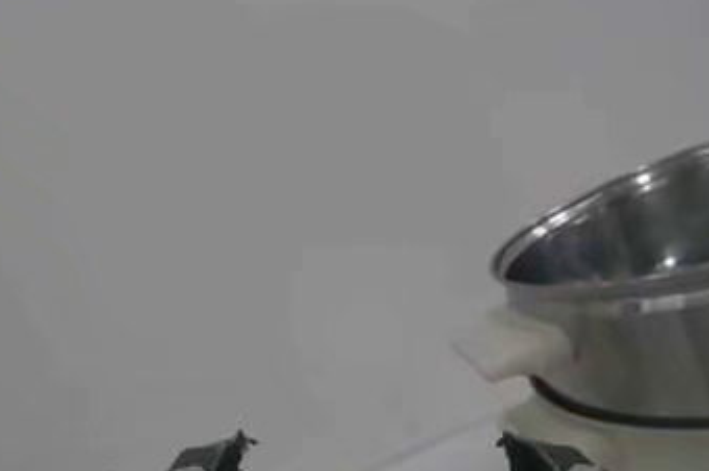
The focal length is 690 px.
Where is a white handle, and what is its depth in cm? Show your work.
Location: (514, 344)
Endpoints: (481, 374), (542, 323)
Size in the image = sqrt((542 - 481)**2 + (374 - 323)**2) = 80 px
Real size ~ 4.2 cm
Distance from the camera = focal length * real size / size in the image = 690 * 4.2 / 80 = 36.2 cm
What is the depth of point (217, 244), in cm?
68.3
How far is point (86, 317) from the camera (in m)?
0.683
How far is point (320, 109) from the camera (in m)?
0.669
